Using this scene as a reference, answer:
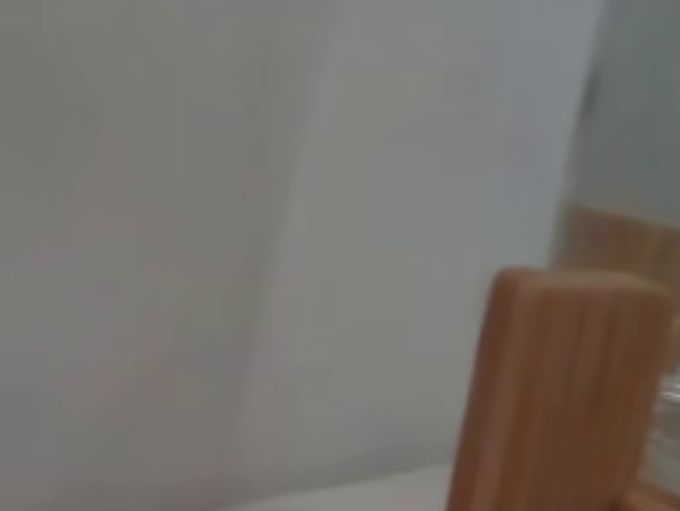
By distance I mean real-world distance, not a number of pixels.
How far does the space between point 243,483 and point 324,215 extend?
0.11m

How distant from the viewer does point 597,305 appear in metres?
0.26

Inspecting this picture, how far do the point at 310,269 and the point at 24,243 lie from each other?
0.14 metres

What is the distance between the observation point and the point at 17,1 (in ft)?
1.38

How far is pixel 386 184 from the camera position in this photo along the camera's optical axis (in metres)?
0.58

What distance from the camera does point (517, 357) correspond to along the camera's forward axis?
25.9 cm

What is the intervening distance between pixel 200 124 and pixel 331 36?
69mm

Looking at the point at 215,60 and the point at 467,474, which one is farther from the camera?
the point at 215,60

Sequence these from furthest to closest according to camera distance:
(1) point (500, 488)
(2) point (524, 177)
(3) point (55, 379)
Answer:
1. (2) point (524, 177)
2. (3) point (55, 379)
3. (1) point (500, 488)

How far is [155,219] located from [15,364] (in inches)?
2.75

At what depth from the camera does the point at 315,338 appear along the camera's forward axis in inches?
22.29

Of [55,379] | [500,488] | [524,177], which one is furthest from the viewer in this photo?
[524,177]

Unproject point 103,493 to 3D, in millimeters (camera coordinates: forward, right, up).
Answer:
(497, -82, -83)

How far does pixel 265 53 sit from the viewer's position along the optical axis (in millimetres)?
504

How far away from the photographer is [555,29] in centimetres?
63.5

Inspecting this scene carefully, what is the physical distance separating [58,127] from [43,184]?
0.060ft

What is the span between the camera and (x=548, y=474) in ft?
0.88

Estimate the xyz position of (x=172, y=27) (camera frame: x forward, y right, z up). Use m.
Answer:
(0.468, -0.054, 0.074)

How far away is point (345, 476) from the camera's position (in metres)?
0.60

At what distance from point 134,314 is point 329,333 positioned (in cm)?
10.7

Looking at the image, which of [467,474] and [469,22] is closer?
[467,474]

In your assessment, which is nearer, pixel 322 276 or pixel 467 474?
pixel 467 474

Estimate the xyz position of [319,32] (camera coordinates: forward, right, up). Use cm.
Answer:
(52.3, -0.7, 8.0)
